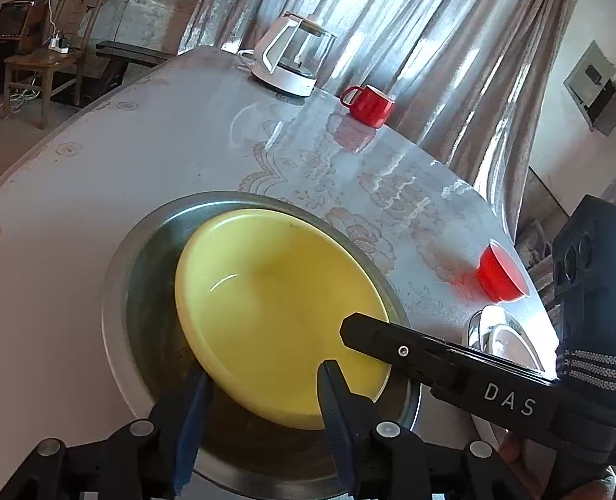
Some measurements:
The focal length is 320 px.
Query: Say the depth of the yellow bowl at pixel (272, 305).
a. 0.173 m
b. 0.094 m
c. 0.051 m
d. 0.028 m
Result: a.
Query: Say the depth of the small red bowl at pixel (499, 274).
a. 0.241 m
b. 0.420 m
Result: b.
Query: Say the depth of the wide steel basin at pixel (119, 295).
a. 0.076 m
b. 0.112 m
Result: b.
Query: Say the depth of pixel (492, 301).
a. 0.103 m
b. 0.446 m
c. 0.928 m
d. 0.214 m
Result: b.
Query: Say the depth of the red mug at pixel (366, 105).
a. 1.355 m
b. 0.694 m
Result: b.
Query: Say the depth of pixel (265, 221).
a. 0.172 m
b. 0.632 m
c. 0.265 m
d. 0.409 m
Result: a.
